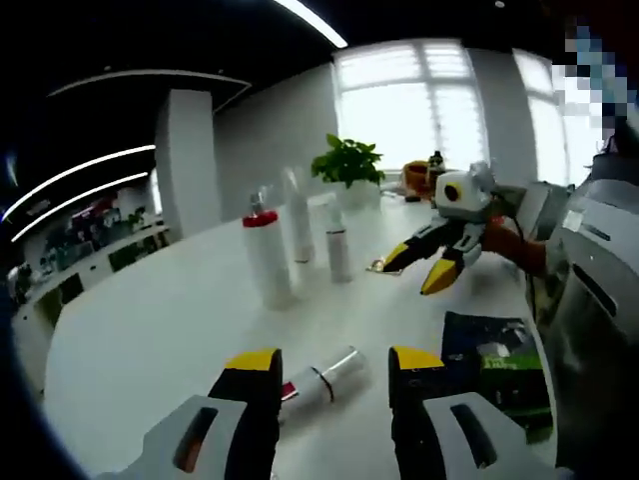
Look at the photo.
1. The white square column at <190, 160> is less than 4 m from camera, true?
Yep
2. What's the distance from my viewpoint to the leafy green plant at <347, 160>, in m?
0.96 m
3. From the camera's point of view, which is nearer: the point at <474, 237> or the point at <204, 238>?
The point at <474, 237>
